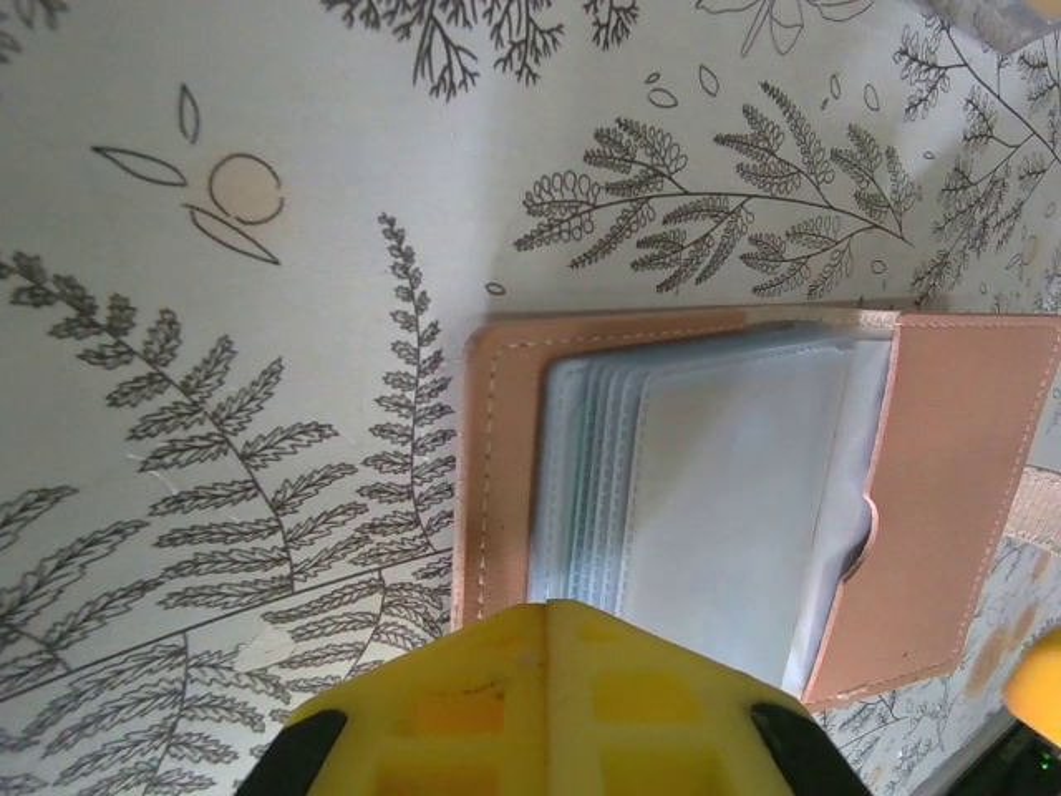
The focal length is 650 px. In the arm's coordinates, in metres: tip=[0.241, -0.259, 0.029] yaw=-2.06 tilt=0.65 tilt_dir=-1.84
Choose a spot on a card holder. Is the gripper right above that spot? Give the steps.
Card holder: pixel (970, 377)
Where the gripper would land: (507, 600)
Offset right in the image ≈ 0.119 m
Offset up in the image ≈ 0.018 m
Image right, in the arm's axes = (cos(yaw), sin(yaw)) = (cos(-2.06), sin(-2.06)) = (-0.470, -0.883)
Image up, in the arm's axes = (-sin(yaw), cos(yaw)) = (0.883, -0.470)
Move = offset right × image right + offset up × image up = 0.119 × (-0.470, -0.883) + 0.018 × (0.883, -0.470) = (-0.040, -0.114) m
New position = tip + move = (0.241, -0.259) + (-0.040, -0.114) = (0.201, -0.373) m
Length of the move = √((-0.040)² + (-0.114)²) = 0.121 m
Lined up (within 0.02 m)? 0.121 ≥ 0.02, so no
